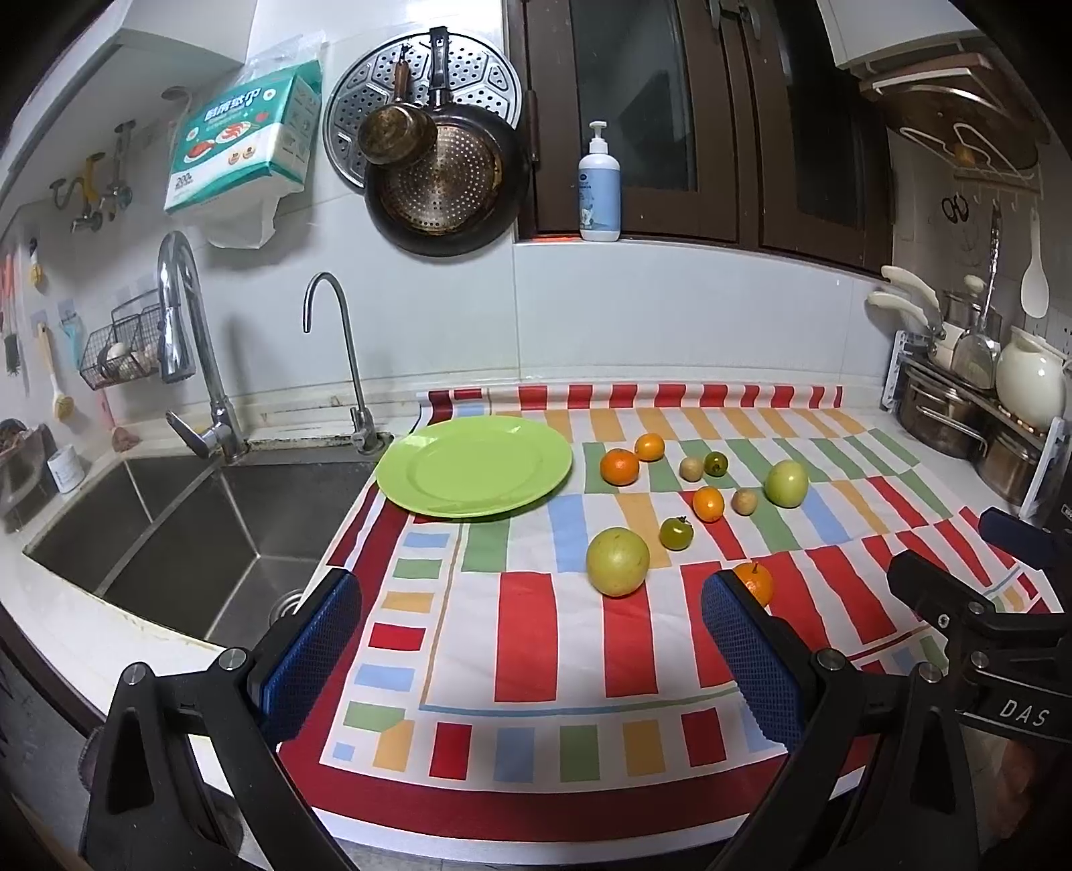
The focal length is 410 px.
Input: What's the grasp width for the yellow-green apple @ x=617, y=561?
Output: 4.8 cm
Input: How much distance separates the camera from the green apple @ x=786, y=483?
Output: 36.4 cm
Input: Which of the soap bottle and the striped cloth is at the front, depth-wise?
Output: the striped cloth
